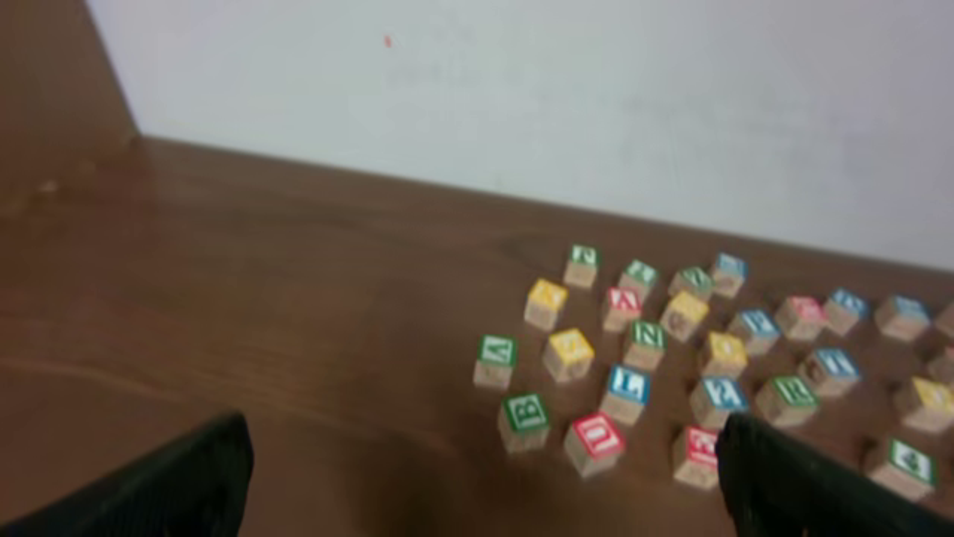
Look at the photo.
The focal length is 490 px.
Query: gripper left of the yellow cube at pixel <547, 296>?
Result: Yes
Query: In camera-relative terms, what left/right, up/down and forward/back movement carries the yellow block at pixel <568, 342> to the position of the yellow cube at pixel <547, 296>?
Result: 0.012 meters left, 0.037 meters up and 0.040 meters forward
